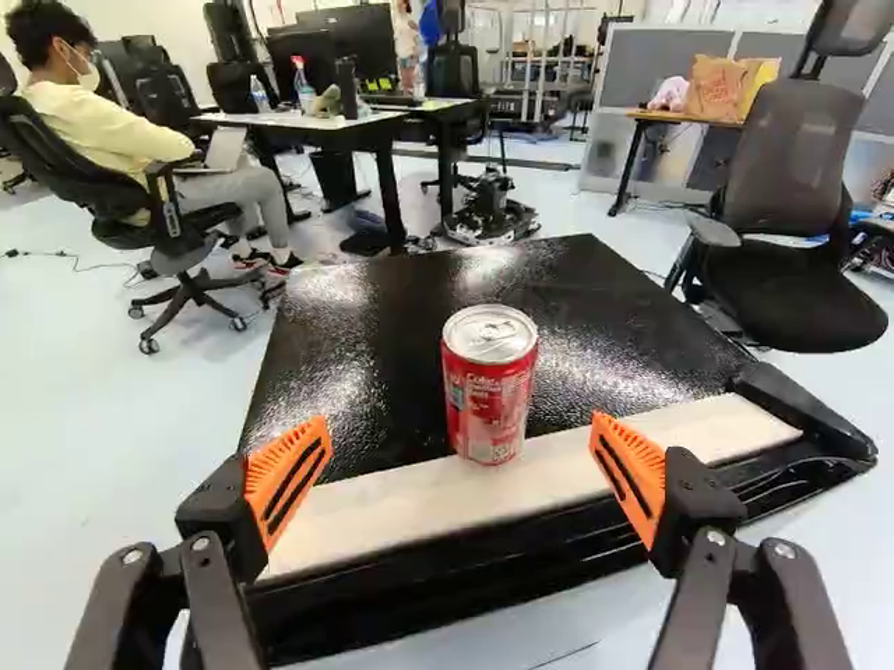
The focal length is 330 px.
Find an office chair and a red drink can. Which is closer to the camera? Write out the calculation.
Office chair: at (789, 210), depth: about 108.8 cm
Red drink can: at (488, 385), depth: about 18.3 cm
Comparison: 18.3 < 108.8
Closer to the camera: red drink can
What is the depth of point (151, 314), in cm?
178.2
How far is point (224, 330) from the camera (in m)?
1.670
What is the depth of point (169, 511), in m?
0.996
